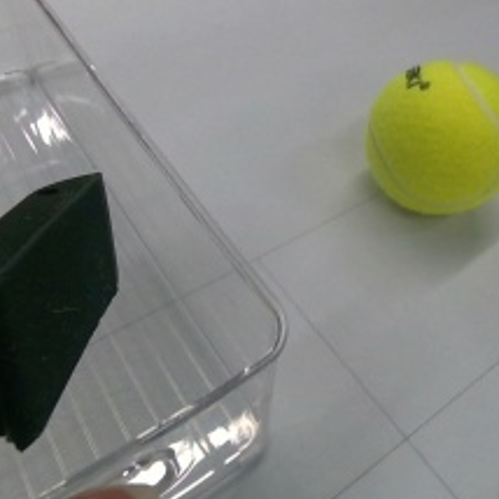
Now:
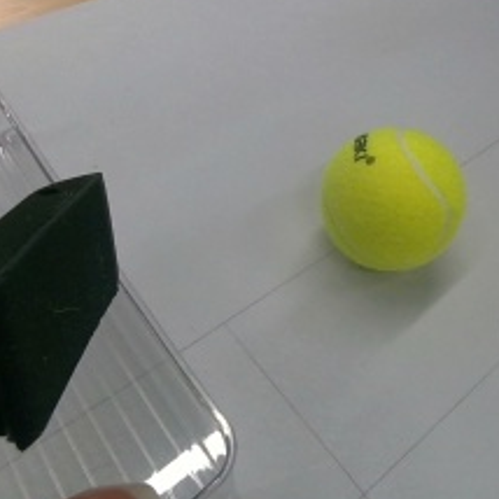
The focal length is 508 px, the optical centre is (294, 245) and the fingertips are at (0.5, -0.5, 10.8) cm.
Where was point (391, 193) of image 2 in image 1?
[447, 118]
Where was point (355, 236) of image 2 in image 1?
[404, 168]
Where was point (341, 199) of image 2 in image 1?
[391, 127]
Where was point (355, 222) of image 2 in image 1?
[406, 151]
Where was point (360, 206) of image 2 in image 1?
[412, 132]
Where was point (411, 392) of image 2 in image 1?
[459, 339]
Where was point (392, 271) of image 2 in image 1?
[440, 215]
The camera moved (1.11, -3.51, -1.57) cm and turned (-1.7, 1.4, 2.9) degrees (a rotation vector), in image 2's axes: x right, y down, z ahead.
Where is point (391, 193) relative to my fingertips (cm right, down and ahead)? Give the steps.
Same point in image 1: (447, 118)
Lens distortion: small
Without the rotation = (447, 118) rotated by (1.7, -1.4, -2.9) degrees = (428, 95)
Disparity in y = 95 − 193 = -98 px
Pixels from centre = 95 − 245 = -150 px
Depth = (focal length × move down − pixels from centre × move ahead) / disparity = (508 × (-3.51) − (-150) × (-1.57)) / (-98) = (-1783.08 − 235.5) / (-98) = -2018.58 / (-98) = 20.6 cm
Right of the camera = (x − centre x) × depth / focal length = (391 − 294) × 20.6 / 508 = 3.9 cm
Down from the camera = (y − centre y) × depth / focal length = (193 − 245) × 20.6 / 508 = -2.1 cm
Offset = (right, down, depth) − fingertips = (3.9, -2.1, 20.6) − (0.5, -0.5, 10.8) = (3.4, -1.6, 9.8) cm
Between the fingers? no
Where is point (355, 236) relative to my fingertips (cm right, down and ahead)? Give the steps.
Same point in image 1: (404, 168)
Lens distortion: small
Without the rotation = (404, 168) rotated by (1.7, -1.4, -2.9) degrees = (387, 148)
Disparity in y = 148 − 236 = -88 px
Pixels from centre = 148 − 245 = -97 px
Depth = (focal length × move down − pixels from centre × move ahead) / disparity = (508 × (-3.51) − (-97) × (-1.57)) / (-88) = (-1783.08 − 152.29) / (-88) = -1935.37 / (-88) = 22.0 cm
Right of the camera = (x − centre x) × depth / focal length = (355 − 294) × 22.0 / 508 = 2.6 cm
Down from the camera = (y − centre y) × depth / focal length = (236 − 245) × 22.0 / 508 = -0.4 cm
Offset = (right, down, depth) − fingertips = (2.6, -0.4, 22.0) − (0.5, -0.5, 10.8) = (2.1, 0.1, 11.2) cm
Between the fingers? no
